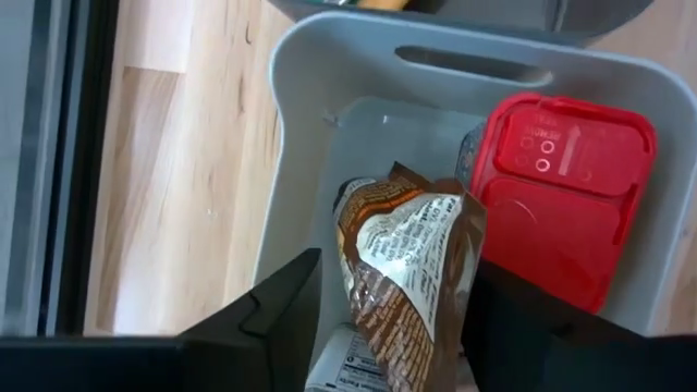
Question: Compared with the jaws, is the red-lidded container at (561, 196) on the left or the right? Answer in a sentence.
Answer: For the red-lidded container at (561, 196), it's right.

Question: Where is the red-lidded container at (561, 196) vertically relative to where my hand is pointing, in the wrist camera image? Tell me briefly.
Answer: 2.0 centimeters up in the wrist view.

